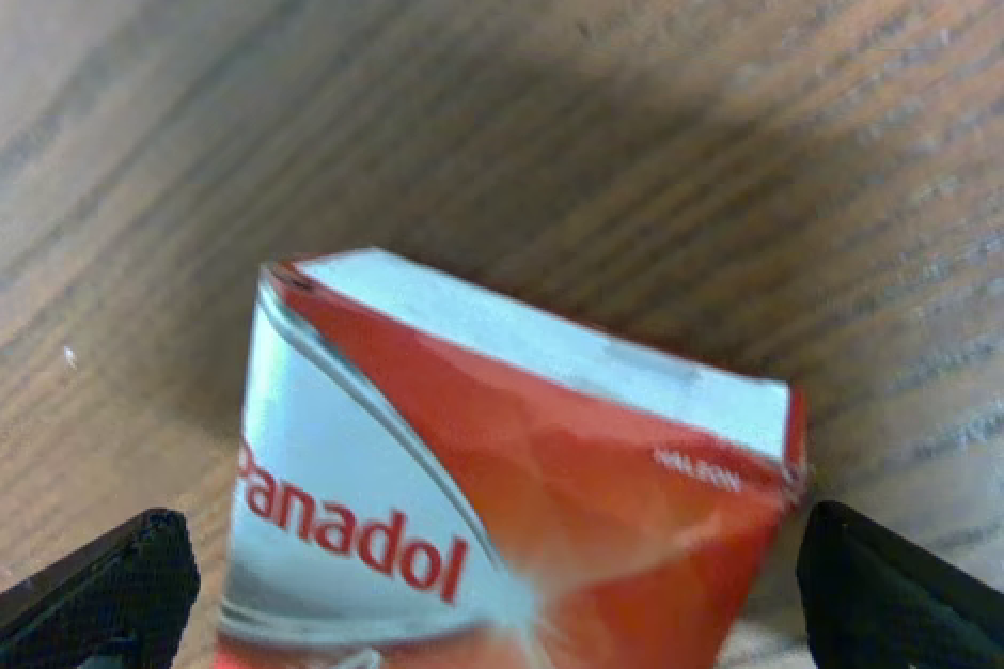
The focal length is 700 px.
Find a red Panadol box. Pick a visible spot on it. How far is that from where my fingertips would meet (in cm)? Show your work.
Where the fingertips would meet: pixel (472, 542), depth ≈ 9.5 cm
Red Panadol box: pixel (520, 484), depth ≈ 8.1 cm
Ahead = object depth - fingertip depth = 8.1 - 9.5 = -1.4 cm
Right of the fingertips ≈ 0.6 cm
Down from the fingertips ≈ -1.2 cm
Straight-line distance = √(ahead² + right² + down²) = √((-1.4)² + 0.6² + (-1.2)²) = 1.9 cm
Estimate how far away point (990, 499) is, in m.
0.095
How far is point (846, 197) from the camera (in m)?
0.097
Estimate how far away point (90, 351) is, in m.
0.159
